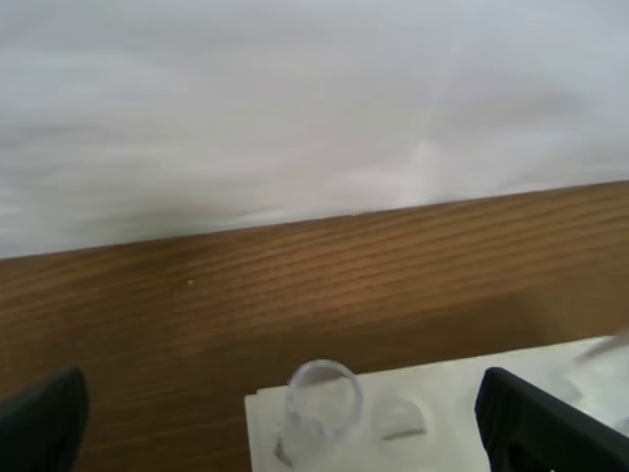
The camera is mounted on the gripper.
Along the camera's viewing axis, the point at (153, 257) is twenty-seven centimetres out.
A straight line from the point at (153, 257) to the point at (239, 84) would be thirteen centimetres long.
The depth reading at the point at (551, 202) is thirty-three centimetres.
